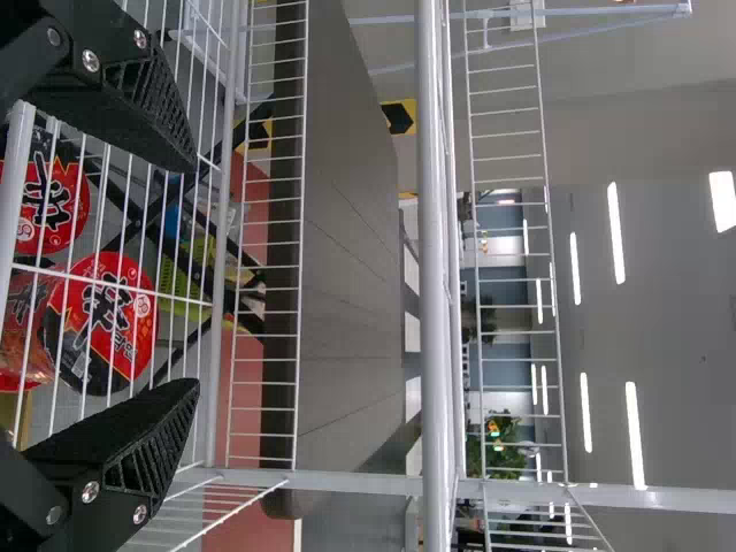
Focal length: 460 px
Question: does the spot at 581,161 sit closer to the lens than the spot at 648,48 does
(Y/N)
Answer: N.

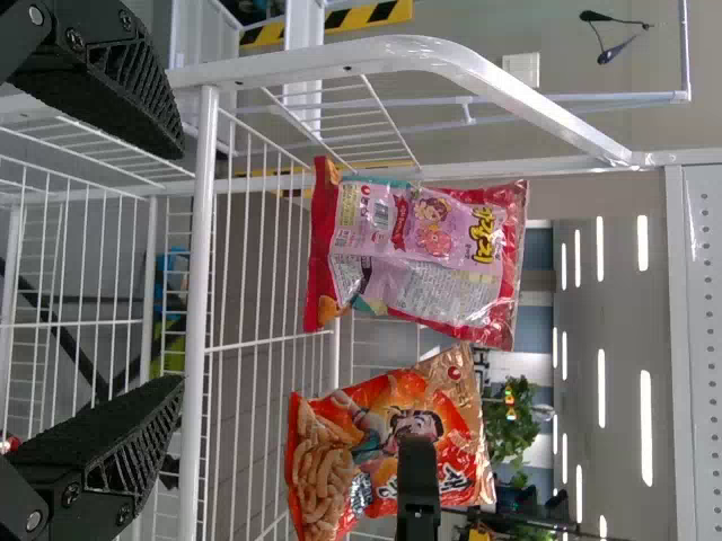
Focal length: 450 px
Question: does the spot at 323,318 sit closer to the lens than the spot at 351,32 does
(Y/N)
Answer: Y.

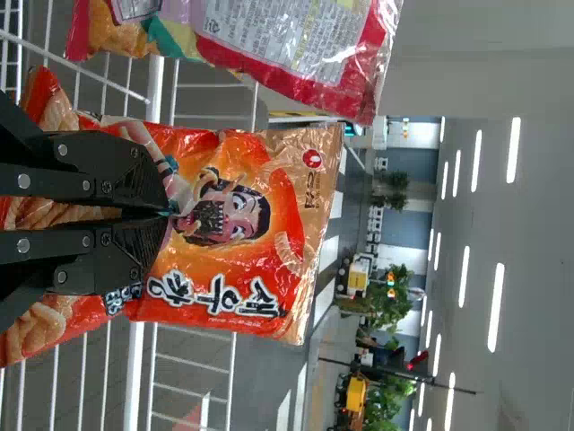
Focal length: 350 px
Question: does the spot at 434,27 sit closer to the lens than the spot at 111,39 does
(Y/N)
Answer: N.

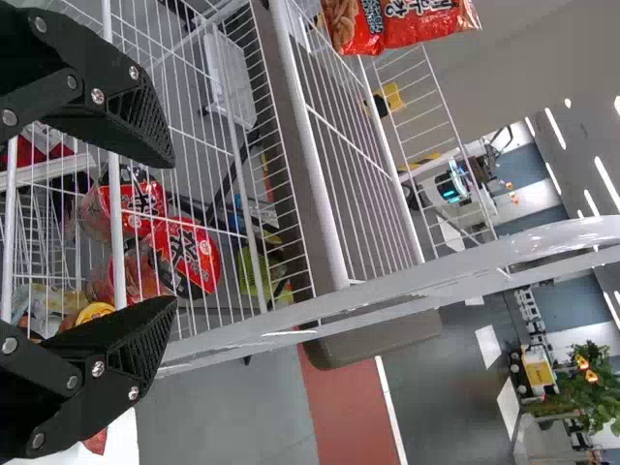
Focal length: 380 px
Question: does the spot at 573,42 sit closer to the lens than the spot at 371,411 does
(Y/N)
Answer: Y.

